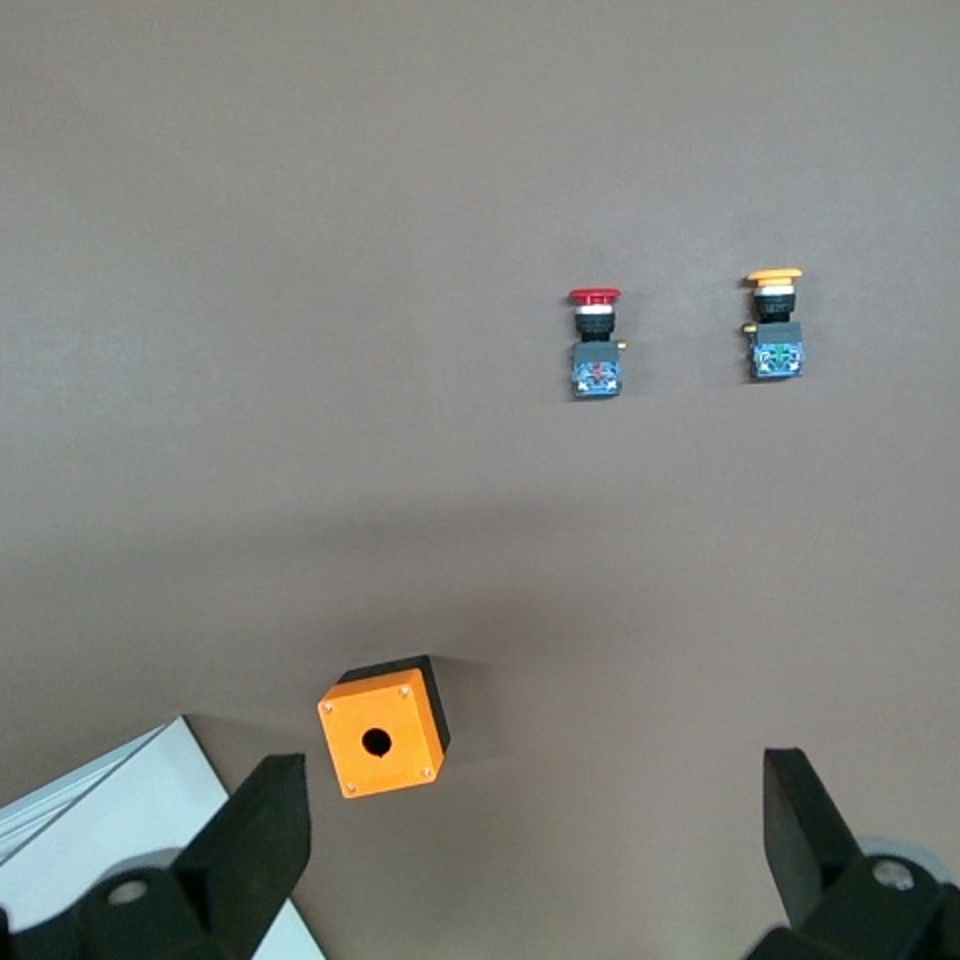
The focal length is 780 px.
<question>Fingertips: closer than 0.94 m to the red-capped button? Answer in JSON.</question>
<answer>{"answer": true}</answer>
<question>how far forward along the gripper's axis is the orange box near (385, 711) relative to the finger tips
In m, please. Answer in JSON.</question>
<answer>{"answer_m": 0.381}</answer>
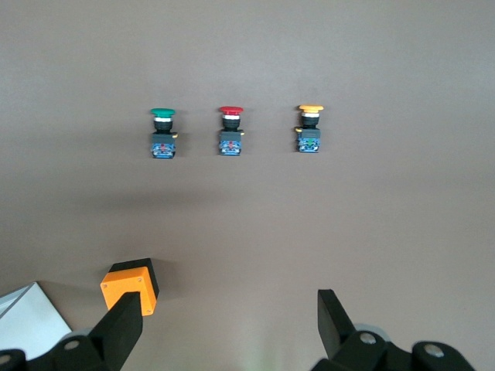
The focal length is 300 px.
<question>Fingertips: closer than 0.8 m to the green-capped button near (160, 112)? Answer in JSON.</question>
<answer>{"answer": true}</answer>
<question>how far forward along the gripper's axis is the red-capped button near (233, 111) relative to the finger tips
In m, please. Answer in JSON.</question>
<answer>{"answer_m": 0.324}</answer>
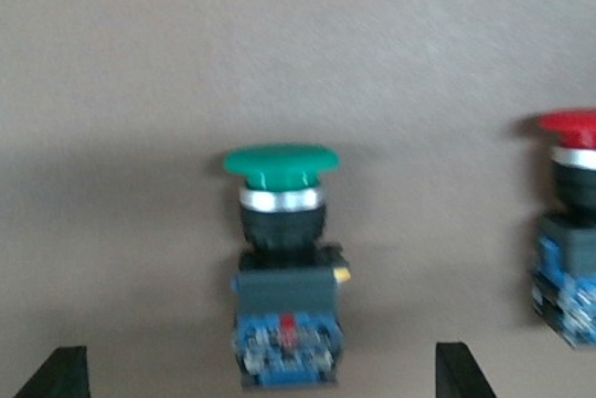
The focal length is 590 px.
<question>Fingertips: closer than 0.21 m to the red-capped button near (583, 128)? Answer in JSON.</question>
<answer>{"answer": true}</answer>
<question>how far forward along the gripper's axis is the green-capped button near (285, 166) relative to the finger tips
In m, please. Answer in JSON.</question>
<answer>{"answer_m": 0.027}</answer>
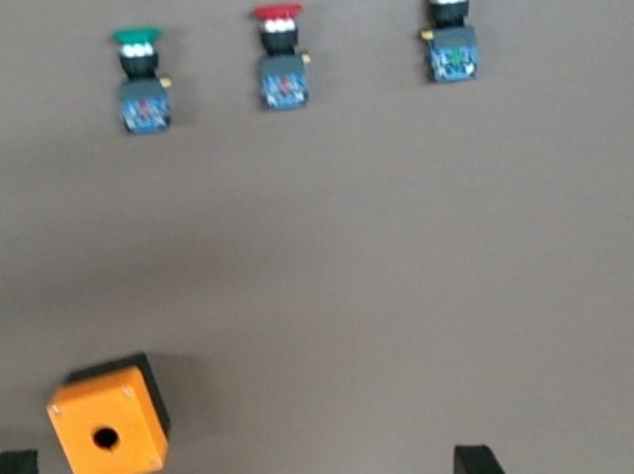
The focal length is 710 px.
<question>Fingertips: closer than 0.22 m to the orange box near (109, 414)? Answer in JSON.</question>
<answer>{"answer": false}</answer>
